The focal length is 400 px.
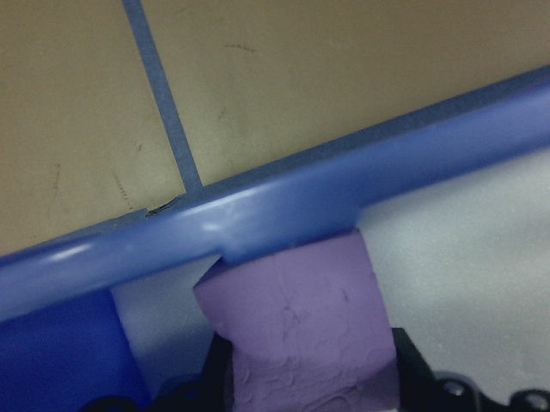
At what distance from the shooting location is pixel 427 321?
0.615ft

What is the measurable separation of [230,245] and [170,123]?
15.7 centimetres

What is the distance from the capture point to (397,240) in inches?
7.29

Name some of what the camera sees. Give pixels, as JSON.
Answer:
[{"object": "purple block", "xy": [296, 326]}]

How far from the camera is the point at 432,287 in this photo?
18.6 cm

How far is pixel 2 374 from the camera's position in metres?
0.135

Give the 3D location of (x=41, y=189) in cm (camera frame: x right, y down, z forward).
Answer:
(-13.9, -1.0, 23.3)

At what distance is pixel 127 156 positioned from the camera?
22.6 centimetres

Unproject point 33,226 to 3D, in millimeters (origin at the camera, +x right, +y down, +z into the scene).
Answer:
(-146, 12, 237)

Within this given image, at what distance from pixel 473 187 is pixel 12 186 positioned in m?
0.253

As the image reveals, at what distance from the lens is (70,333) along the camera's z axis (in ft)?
0.558

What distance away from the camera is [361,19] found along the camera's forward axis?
210mm

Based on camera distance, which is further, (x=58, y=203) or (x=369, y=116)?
(x=58, y=203)

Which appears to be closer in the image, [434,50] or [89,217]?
[434,50]

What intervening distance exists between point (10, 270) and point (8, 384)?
0.245 ft

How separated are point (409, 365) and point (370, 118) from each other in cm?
13.0

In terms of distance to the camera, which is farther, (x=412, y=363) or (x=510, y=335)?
(x=510, y=335)

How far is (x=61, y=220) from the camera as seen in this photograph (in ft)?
0.762
